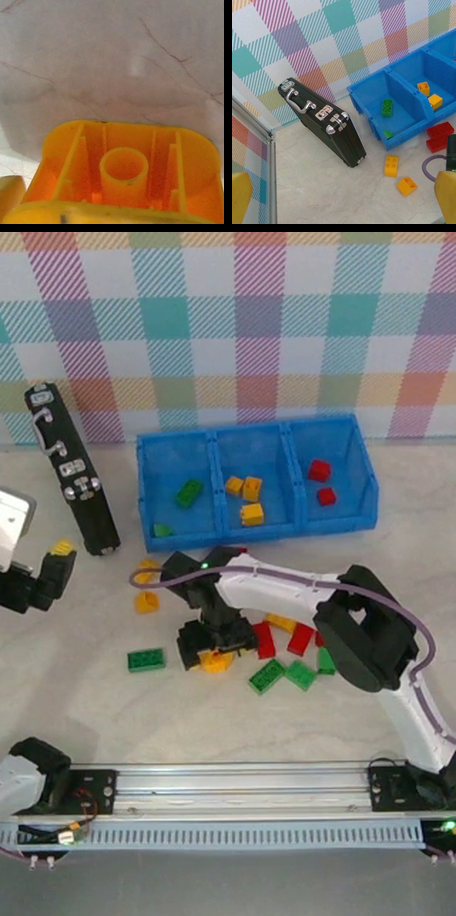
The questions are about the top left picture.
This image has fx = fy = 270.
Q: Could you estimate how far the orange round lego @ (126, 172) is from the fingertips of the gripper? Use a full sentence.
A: The gap from the gripper tips to the orange round lego @ (126, 172) is around 16 mm.
